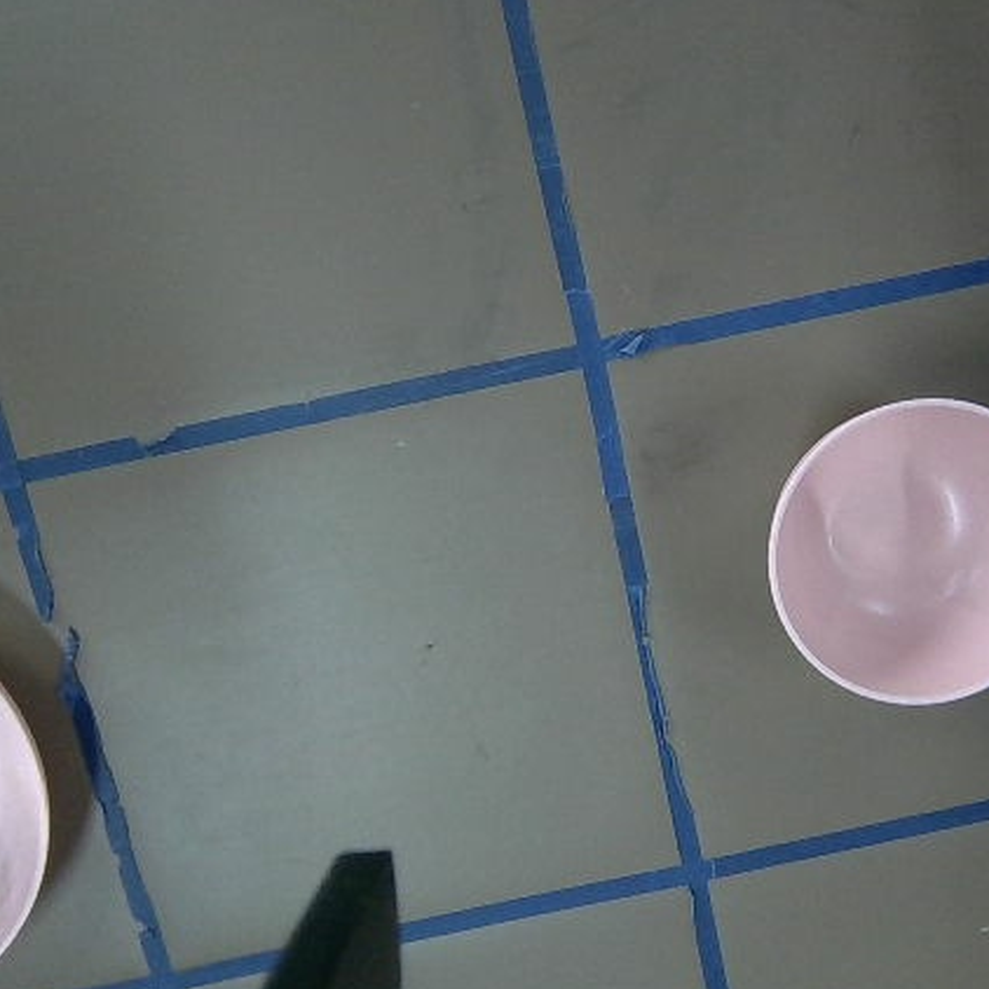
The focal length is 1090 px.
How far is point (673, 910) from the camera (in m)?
0.492
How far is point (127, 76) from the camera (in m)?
0.419
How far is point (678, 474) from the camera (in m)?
0.458
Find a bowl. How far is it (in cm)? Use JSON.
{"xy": [926, 549], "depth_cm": 46.3}
